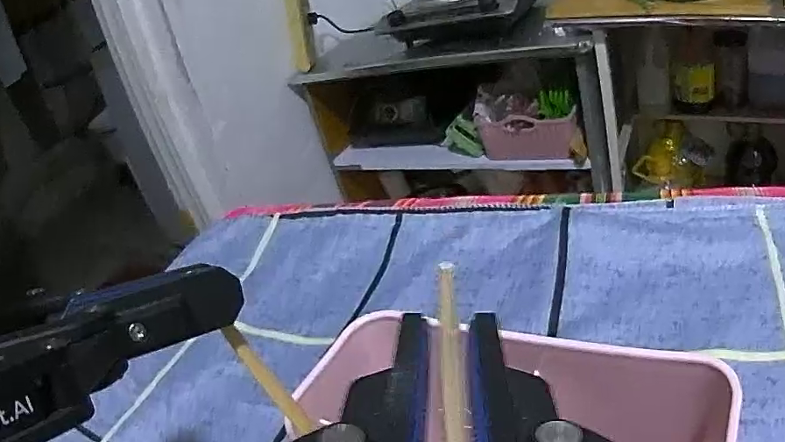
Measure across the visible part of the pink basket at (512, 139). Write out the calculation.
Actual size ≈ 20.9 cm
Edge pixels: (482, 140), (574, 135)
Size in the image = √((574 - 482)² + (140 - 135)²) = 92 px
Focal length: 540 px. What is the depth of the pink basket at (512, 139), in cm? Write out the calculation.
Depth = focal length × actual size / size in the image = 540 × 20.9 / 92 = 122.7 cm
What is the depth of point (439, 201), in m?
0.550
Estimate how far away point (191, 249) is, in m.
0.582
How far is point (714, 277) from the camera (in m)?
0.358
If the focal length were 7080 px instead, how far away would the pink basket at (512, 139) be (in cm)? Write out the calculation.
Depth = focal length × actual size / size in the image = 7080 × 20.9 / 92 = 1608.4 cm
